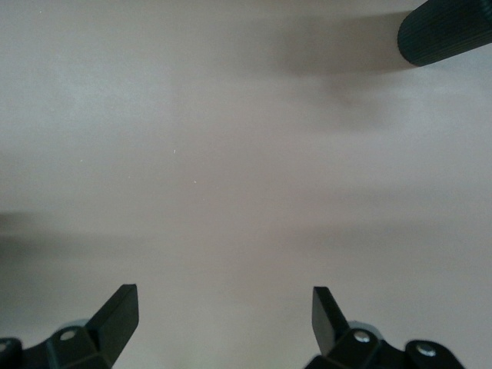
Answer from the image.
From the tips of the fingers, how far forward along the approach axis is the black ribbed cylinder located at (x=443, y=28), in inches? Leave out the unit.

10.0

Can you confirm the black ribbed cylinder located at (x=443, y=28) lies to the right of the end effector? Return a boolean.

True

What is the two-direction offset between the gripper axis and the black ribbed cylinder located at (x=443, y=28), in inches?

right 10.7 and up 9.4

